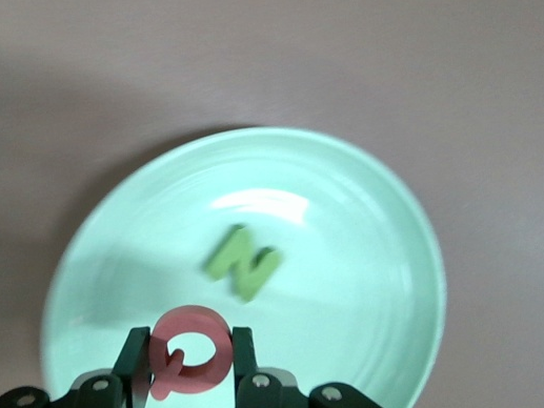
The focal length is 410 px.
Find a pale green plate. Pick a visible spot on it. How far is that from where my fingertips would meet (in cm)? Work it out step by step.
Where the fingertips would meet: pixel (190, 349), depth ≈ 16.4 cm
Pale green plate: pixel (351, 307), depth ≈ 22.3 cm
Forward = object depth − fingertip depth = 22.3 − 16.4 = 5.9 cm
Right of the fingertips ≈ 8.5 cm
Down from the fingertips ≈ -0.1 cm
Total distance = √(forward² + right² + down²) = √(5.9² + 8.5² + (-0.1)²) = 10.3 cm
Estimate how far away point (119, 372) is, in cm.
12.4
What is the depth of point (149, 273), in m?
0.197
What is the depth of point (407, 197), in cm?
19.8
